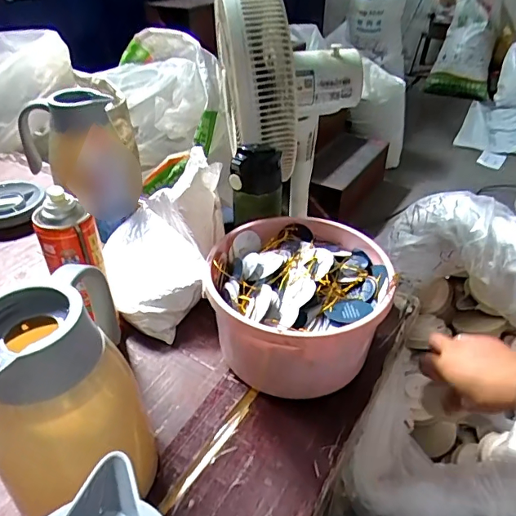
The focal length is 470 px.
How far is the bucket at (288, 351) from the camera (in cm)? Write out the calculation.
Opposite edges: (203, 285), (396, 286)
True size ≈ 24.6 cm
Size in pixels = √((396 − 203)² + (286 − 285)²) = 193 px
Depth = focal length × true size / size in pixels = 470 × 24.6 / 193 = 59.9 cm
